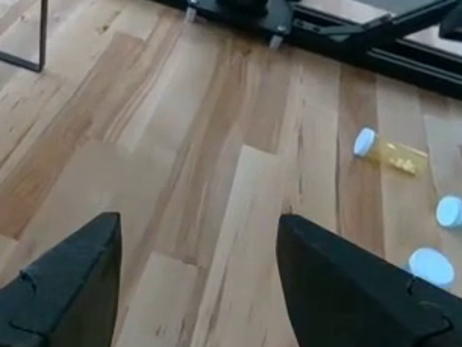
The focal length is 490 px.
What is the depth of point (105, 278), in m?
0.08
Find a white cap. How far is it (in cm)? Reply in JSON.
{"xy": [367, 135], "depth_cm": 46.2}
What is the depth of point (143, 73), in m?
0.50
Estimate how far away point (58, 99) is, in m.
0.45
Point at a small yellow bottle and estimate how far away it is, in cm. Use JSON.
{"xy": [400, 156], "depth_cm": 46.5}
